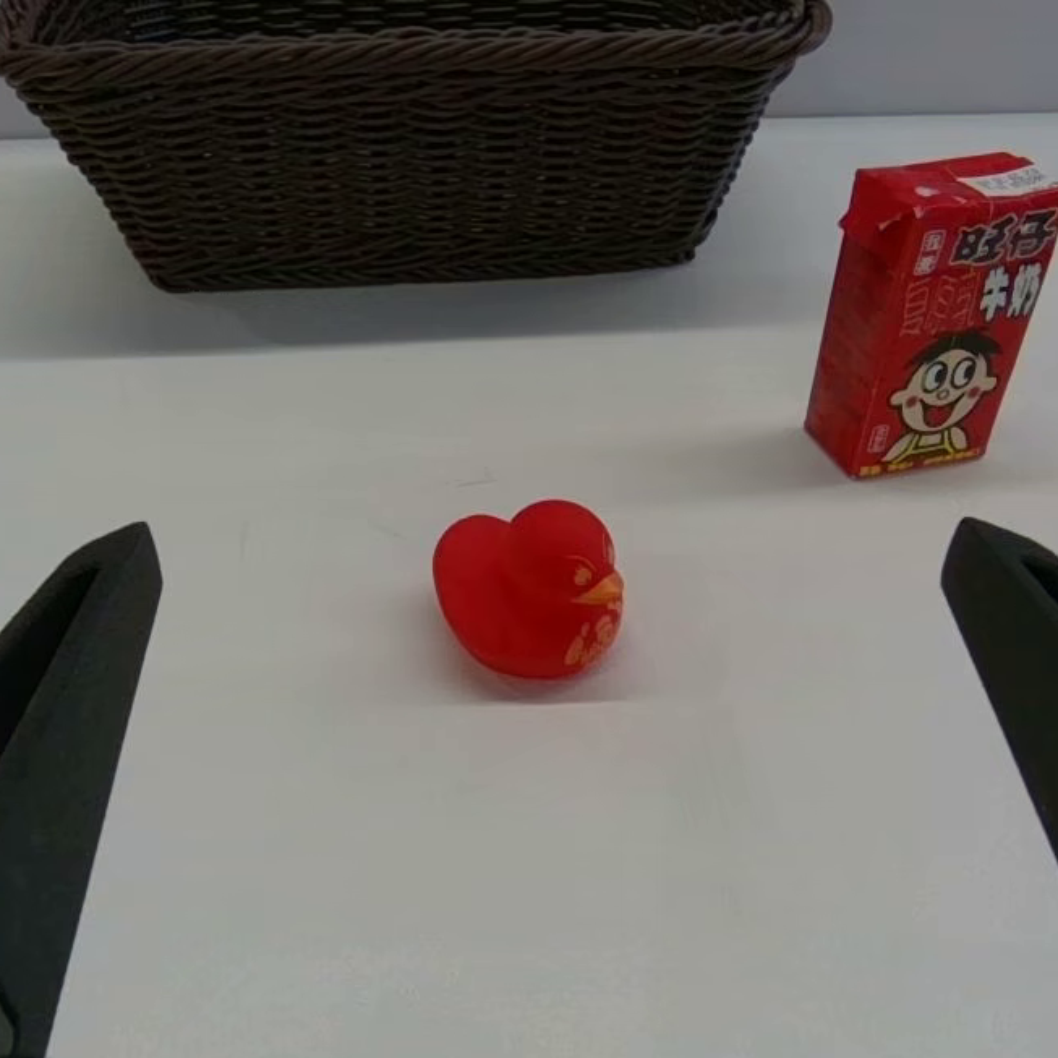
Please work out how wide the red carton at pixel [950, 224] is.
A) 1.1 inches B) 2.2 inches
B
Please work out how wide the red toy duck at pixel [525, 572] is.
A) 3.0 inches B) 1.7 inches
B
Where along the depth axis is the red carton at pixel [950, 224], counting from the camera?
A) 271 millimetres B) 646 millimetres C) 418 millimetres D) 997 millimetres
A
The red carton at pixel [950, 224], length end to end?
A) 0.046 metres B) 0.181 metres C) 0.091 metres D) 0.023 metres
C
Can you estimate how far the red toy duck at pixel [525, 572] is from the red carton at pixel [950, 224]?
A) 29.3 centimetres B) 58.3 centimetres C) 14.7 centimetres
C
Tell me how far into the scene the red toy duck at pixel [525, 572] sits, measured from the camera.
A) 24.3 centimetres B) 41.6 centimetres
A
